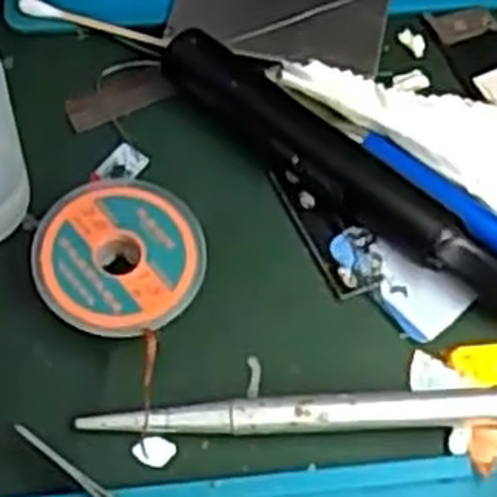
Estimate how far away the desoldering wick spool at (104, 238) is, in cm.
27.7
